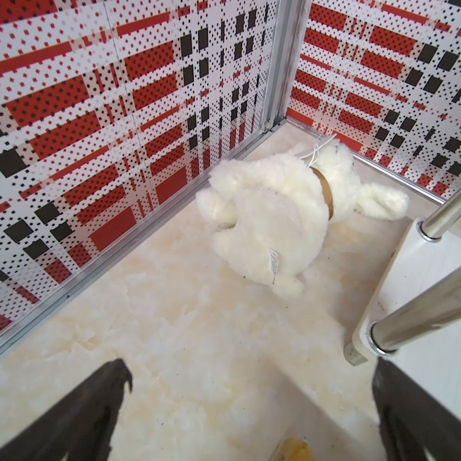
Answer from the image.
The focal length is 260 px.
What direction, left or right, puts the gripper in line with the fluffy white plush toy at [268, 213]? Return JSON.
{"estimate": "right"}
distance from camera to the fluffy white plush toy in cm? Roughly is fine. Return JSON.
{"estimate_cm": 26}
